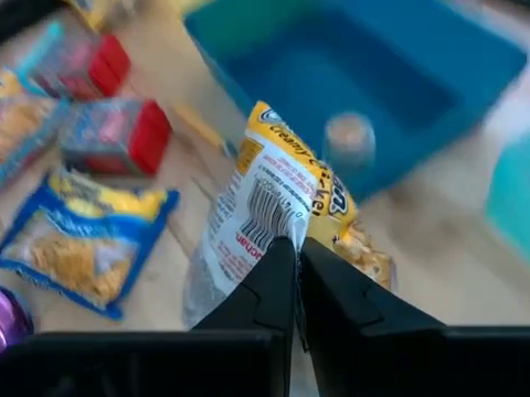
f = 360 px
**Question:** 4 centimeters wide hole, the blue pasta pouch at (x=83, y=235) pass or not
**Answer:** no

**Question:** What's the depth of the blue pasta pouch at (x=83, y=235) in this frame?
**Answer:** about 0.289 meters

